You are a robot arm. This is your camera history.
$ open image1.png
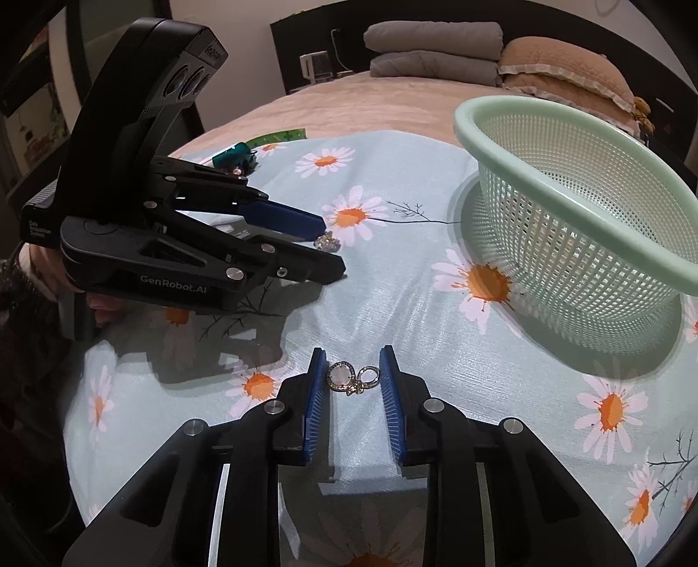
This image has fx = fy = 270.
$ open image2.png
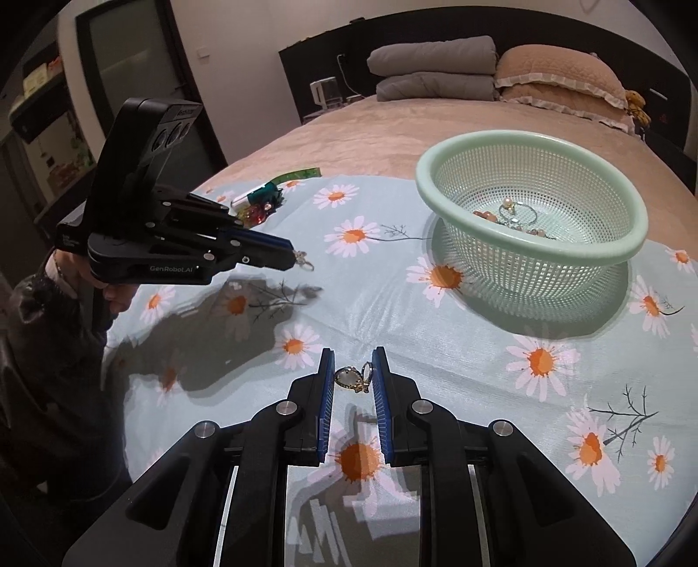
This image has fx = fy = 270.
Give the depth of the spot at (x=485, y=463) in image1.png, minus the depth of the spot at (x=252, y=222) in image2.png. -295 mm
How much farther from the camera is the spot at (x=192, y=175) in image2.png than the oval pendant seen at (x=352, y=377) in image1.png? 1329 mm
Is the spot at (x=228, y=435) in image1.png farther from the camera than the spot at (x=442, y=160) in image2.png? nope
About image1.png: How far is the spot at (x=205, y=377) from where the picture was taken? 120 mm
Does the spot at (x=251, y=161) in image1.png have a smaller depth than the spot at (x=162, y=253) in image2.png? nope
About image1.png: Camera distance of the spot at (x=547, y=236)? 90 mm
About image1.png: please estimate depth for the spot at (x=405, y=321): 128 mm
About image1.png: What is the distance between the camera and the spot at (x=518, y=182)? 81 mm
